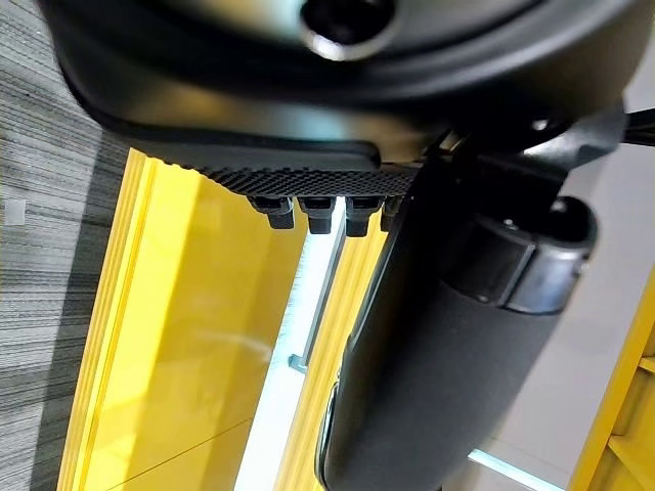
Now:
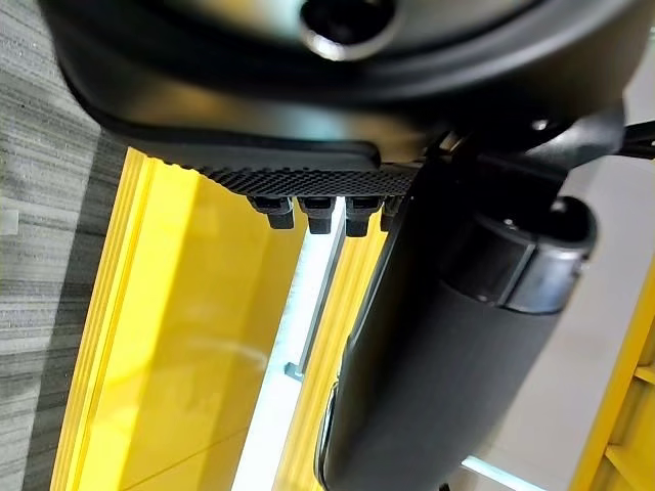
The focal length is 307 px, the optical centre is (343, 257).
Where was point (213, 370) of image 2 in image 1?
[218, 362]
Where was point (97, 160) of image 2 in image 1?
[102, 149]
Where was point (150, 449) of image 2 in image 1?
[157, 438]
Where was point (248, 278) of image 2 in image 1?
[253, 271]
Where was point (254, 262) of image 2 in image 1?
[259, 254]
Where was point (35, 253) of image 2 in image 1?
[42, 243]
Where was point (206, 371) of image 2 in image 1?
[211, 363]
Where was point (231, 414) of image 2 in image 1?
[237, 405]
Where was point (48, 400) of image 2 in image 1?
[56, 390]
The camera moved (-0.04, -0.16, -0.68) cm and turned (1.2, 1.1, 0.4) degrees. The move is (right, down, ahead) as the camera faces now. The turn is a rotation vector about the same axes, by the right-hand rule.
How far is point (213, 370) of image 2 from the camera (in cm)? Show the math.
Same point in image 1: (218, 362)
Lens distortion: small
Corrected for the turn = (218, 362) rotated by (-1.2, -1.1, -0.4) degrees = (211, 371)
Shift in x = 211 − 213 = -2 px, too small to triangulate
Estimated depth ≈ 66.4 cm
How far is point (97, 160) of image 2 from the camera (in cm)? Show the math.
Same point in image 1: (102, 149)
Lens distortion: small
Corrected for the turn = (102, 149) rotated by (-1.2, -1.1, -0.4) degrees = (93, 156)
Shift in x = 93 − 97 = -4 px, too small to triangulate
Estimated depth ≈ 54.8 cm
